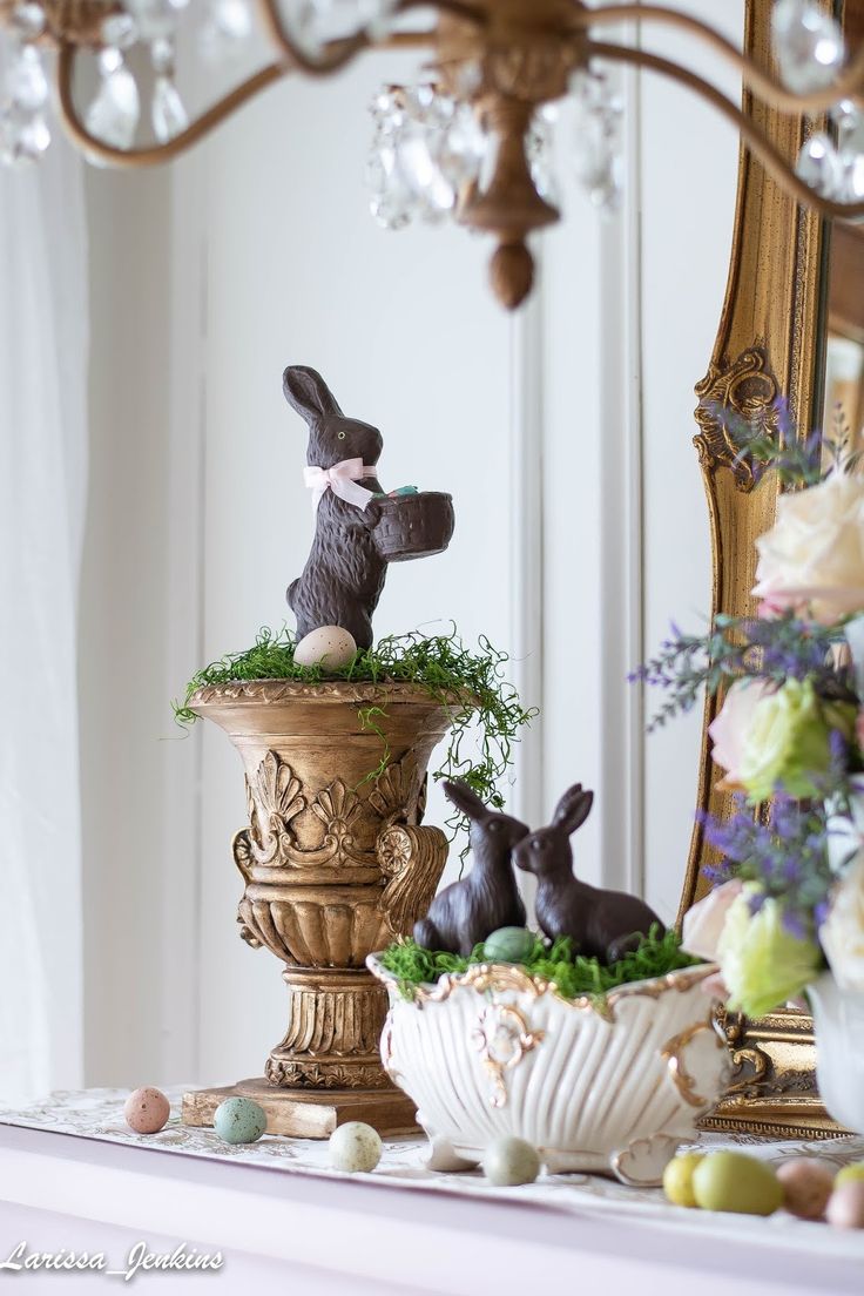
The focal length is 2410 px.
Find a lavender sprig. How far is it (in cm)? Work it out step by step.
Position in the image: (741, 660)
Endpoints: (629, 675), (842, 636)
Span in the image = sqrt((842 - 629)**2 + (675 - 636)**2) = 217 px
Actual span ~ 12.1 cm
Depth = focal length * actual span / span in the image = 2410 * 12.1 / 217 = 134.4 cm
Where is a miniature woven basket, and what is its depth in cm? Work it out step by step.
Position in the image: (413, 525)
Endpoints: (376, 544), (452, 507)
Span in the image = sqrt((452 - 376)**2 + (544 - 507)**2) = 85 px
Actual span ~ 5.7 cm
Depth = focal length * actual span / span in the image = 2410 * 5.7 / 85 = 161.6 cm
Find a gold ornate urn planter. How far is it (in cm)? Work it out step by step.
Position in the image: (328, 882)
Endpoints: (321, 1134), (336, 683)
Span in the image = sqrt((336 - 321)**2 + (1134 - 683)**2) = 451 px
Actual span ~ 29.8 cm
Depth = focal length * actual span / span in the image = 2410 * 29.8 / 451 = 159.2 cm
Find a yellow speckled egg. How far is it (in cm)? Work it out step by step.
Position in the image: (736, 1183)
Endpoints: (693, 1174), (783, 1194)
Span in the image = sqrt((783 - 693)**2 + (1194 - 1174)**2) = 92 px
Actual span ~ 4.9 cm
Depth = focal length * actual span / span in the image = 2410 * 4.9 / 92 = 128.4 cm
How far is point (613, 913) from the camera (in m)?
1.42
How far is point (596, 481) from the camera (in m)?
1.92
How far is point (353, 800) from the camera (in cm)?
159.3
